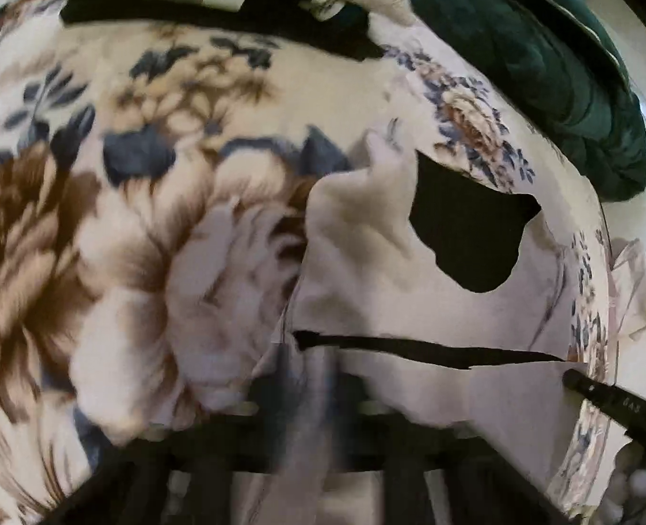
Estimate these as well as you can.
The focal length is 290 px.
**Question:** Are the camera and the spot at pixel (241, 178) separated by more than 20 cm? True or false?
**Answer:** False.

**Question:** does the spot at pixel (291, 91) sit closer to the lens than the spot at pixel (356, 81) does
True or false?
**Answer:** True.

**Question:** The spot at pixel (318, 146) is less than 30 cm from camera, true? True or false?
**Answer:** True.

